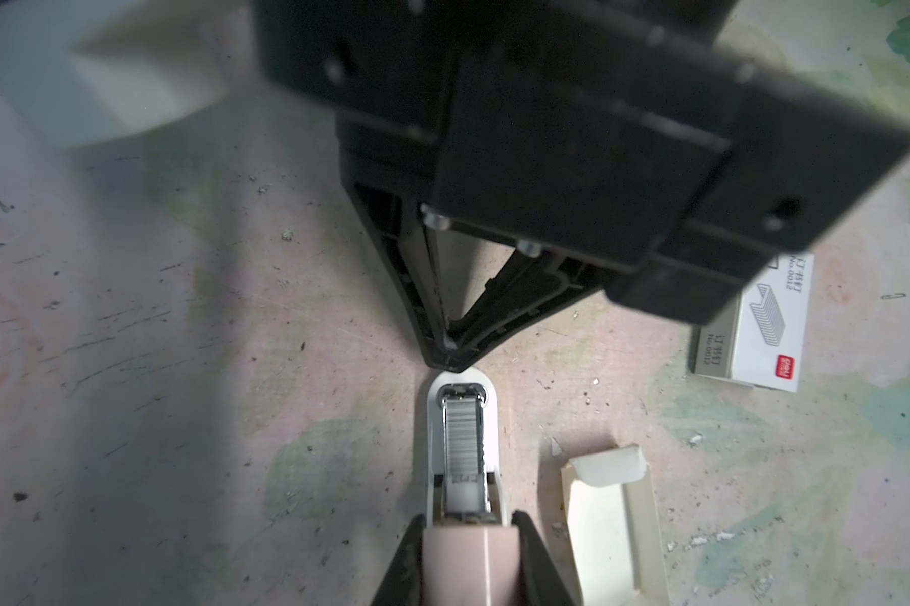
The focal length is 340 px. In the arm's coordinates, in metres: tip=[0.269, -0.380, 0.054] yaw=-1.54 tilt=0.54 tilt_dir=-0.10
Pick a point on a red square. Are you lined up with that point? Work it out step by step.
Red square: at (785, 362)
Going straight down, the gripper lands at: (465, 528)
Error right in the image ≈ 0.131 m
Error up in the image ≈ 0.042 m
Image right, in the arm's axes = (cos(yaw), sin(yaw)) = (cos(-1.54), sin(-1.54)) = (0.031, -1.000)
Image up, in the arm's axes = (-sin(yaw), cos(yaw)) = (1.000, 0.031)
Move = error right × image right + error up × image up = 0.131 × (0.031, -1.000) + 0.042 × (1.000, 0.031) = (0.046, -0.130) m
Target = tip + move = (0.269, -0.380) + (0.046, -0.130) = (0.315, -0.510) m
Distance to move = √(0.046² + (-0.130)²) = 0.138 m
Lined up (within 0.02 m)? 0.138 ≥ 0.02, so no
